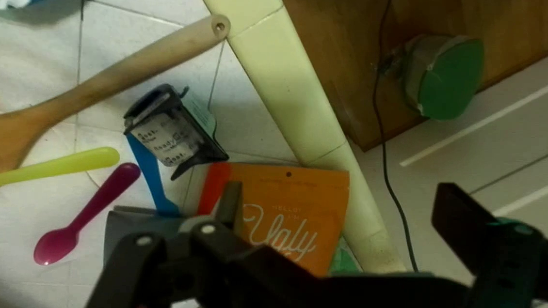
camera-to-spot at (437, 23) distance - 125.3cm
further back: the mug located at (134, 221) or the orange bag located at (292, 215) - the orange bag
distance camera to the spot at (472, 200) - 13.8cm
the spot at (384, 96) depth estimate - 138.0cm
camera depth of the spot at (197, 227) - 11.5cm
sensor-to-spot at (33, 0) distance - 21.6cm
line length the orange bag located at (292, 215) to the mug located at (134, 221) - 15.9cm
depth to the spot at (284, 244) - 38.5cm
